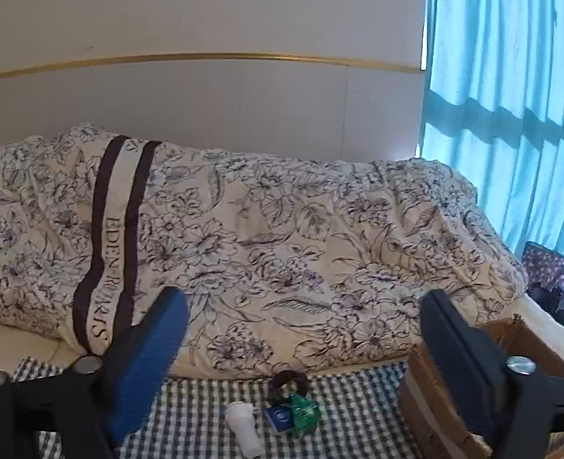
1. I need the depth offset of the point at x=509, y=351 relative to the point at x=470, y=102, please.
-34.5 in.
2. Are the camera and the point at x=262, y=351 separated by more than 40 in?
No.
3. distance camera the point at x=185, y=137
49.9 in.
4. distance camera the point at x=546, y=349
17.7 in.
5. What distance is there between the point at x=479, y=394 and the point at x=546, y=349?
22.1 in.
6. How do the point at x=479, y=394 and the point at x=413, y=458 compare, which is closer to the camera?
The point at x=479, y=394.
